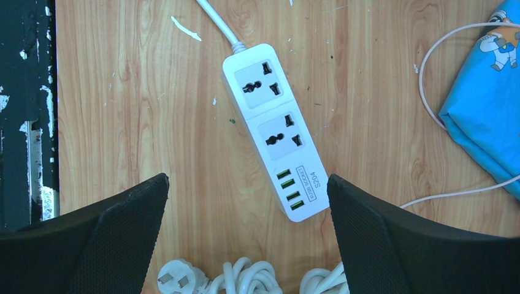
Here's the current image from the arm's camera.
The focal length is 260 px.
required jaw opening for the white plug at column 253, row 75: 5 cm
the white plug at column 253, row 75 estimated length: 16 cm
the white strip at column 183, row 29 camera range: 24 cm
